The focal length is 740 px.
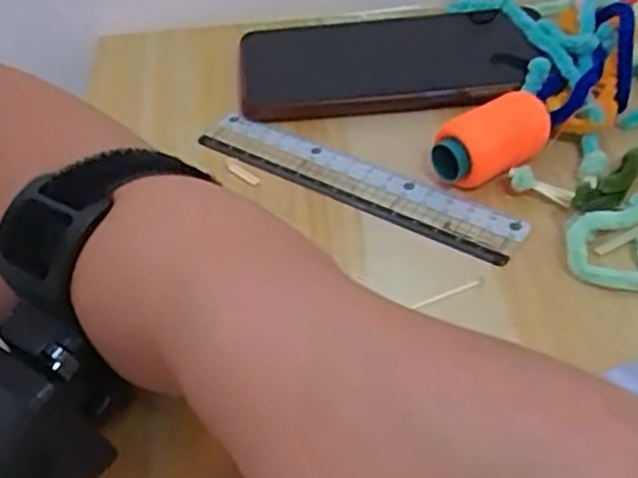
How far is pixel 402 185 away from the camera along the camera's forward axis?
0.332 m

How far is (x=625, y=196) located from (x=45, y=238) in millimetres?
231

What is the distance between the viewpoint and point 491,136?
324mm

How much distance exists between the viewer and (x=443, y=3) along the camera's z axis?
0.453 m

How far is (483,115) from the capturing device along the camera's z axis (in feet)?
1.092

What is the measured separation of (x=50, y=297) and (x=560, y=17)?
0.327m

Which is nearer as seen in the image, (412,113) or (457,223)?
(457,223)

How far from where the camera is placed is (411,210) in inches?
12.69

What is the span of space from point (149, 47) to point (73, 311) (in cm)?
27.1

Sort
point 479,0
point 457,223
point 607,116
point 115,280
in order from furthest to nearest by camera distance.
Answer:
point 479,0
point 607,116
point 457,223
point 115,280

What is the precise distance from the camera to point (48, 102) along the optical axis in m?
0.269

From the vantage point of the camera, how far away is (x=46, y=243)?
206mm

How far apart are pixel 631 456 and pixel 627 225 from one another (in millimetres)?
200

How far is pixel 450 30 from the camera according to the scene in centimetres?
42.8

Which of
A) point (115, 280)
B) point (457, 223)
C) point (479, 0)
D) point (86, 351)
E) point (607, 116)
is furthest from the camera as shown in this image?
point (479, 0)

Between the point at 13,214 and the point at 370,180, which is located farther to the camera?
the point at 370,180

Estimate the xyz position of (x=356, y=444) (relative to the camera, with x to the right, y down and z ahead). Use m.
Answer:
(0.007, 0.039, 0.139)

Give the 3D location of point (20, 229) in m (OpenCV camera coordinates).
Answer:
(-0.087, -0.003, 0.213)

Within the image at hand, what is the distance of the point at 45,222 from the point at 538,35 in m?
0.279

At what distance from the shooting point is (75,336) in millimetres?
210

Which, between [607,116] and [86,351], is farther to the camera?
[607,116]

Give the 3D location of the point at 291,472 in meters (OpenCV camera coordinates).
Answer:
(-0.005, 0.045, 0.143)

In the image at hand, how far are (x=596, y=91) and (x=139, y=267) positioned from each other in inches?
9.93
